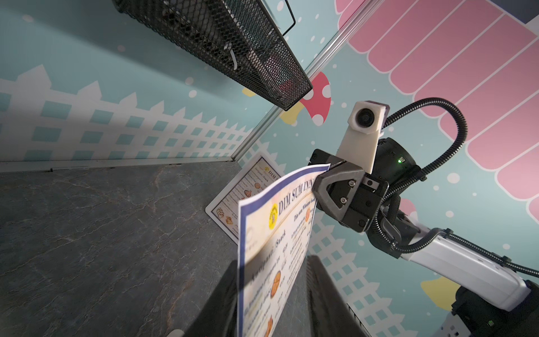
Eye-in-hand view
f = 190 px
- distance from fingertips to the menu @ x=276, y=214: 1.0 inches.
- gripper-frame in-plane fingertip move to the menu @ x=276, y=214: 0.1 inches to the right and 0.9 inches up.
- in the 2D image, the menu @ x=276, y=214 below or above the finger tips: Above.
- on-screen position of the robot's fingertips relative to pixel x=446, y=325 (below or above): Above.
